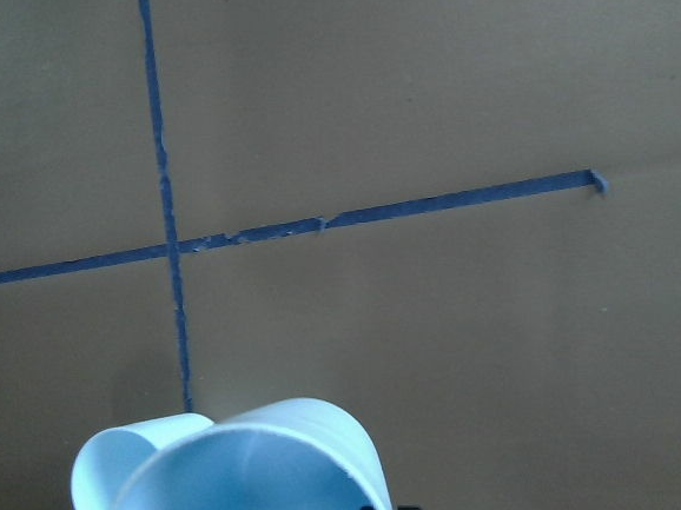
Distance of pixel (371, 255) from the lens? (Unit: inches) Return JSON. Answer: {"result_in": 15.0}
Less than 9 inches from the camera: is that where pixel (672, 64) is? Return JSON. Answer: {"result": false}
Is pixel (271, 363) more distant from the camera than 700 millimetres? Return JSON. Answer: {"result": false}
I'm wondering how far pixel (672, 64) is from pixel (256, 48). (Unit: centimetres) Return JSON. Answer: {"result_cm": 28.3}
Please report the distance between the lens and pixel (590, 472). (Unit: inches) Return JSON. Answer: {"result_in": 13.3}
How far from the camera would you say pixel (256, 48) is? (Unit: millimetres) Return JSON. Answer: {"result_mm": 412}
